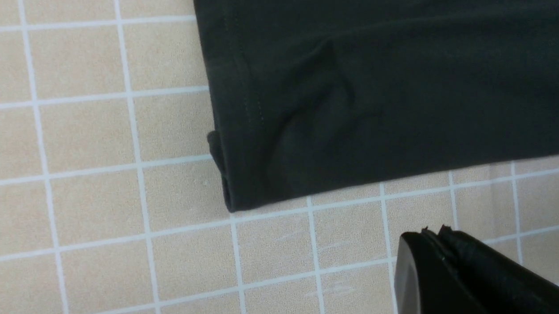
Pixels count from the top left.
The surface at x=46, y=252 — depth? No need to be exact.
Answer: 217 millimeters
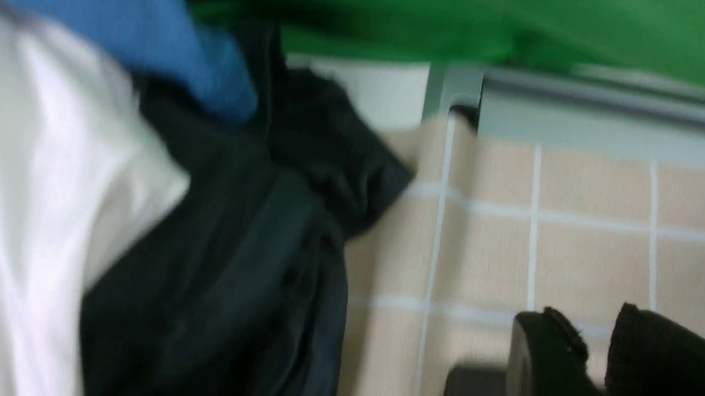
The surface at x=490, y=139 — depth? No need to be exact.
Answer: 215 millimeters
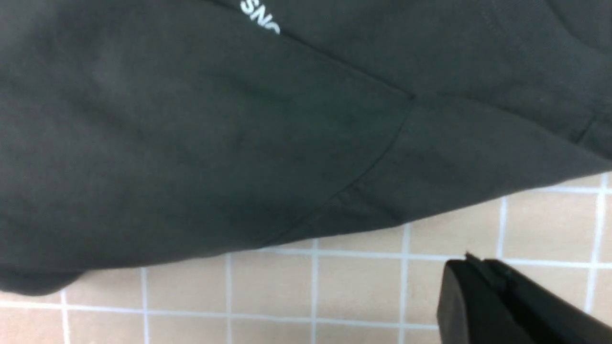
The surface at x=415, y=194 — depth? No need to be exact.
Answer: 216 millimeters
